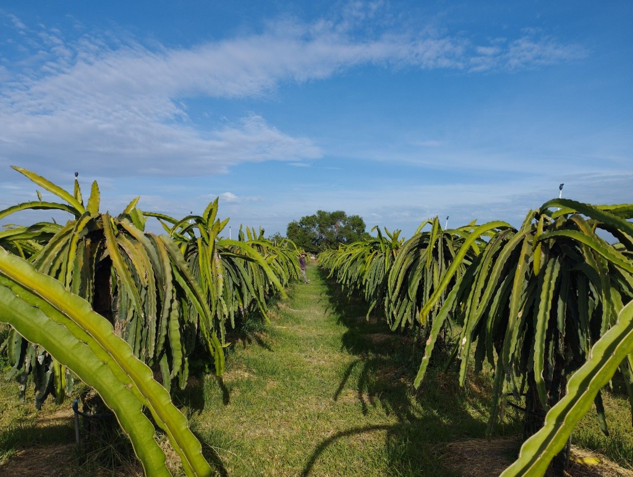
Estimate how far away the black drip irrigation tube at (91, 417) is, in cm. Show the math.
Endpoints: (76, 444), (107, 413)
Real span: about 29.5 cm
Span in the image = sqrt((107 - 76)^2 + (444 - 413)^2) = 44 px
Focal length: about 370 px
Depth = focal length * real span / span in the image = 370 * 29.5 / 44 = 248.1 cm
